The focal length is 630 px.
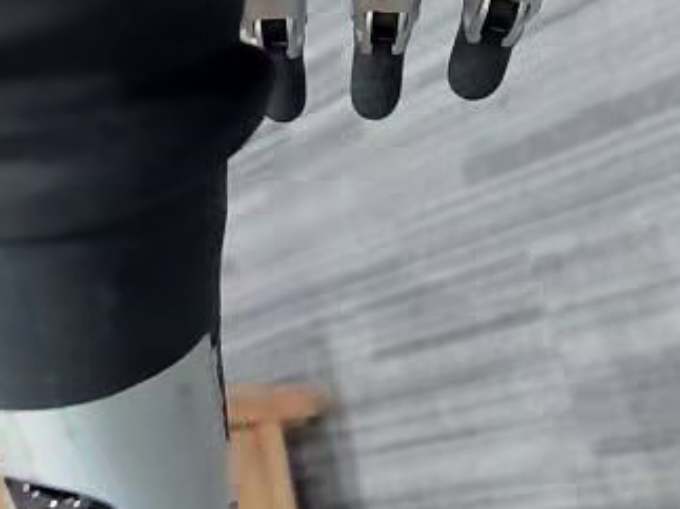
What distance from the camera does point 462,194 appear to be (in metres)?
0.625

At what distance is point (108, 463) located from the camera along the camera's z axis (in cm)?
7.6

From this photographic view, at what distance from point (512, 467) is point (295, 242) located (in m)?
0.326

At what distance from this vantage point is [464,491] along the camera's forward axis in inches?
23.32

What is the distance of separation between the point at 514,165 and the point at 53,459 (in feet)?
1.878

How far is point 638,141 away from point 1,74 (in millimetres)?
576

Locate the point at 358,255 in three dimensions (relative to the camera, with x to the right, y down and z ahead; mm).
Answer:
(21, 0, 680)

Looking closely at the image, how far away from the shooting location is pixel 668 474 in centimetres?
50.9

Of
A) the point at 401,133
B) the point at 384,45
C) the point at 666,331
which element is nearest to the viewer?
the point at 384,45

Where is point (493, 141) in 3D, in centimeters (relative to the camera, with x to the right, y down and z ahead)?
(14.9, -10.9, 61.4)

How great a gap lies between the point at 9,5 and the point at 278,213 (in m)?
0.699

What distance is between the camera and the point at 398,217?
65.9cm

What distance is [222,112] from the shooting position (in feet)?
0.212

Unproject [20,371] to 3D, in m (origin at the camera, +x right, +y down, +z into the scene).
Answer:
(-0.034, 0.013, 0.068)

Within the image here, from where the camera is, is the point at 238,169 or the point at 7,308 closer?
the point at 7,308

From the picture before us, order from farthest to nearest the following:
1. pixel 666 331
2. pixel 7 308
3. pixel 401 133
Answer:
1. pixel 401 133
2. pixel 666 331
3. pixel 7 308

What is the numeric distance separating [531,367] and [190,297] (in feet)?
1.777

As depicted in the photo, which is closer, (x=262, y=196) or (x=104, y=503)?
(x=104, y=503)

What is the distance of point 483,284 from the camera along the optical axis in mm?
604

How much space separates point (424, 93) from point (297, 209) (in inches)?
7.59

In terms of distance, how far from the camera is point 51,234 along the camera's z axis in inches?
2.41

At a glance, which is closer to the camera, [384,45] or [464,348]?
[384,45]

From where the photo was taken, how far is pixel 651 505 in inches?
20.19
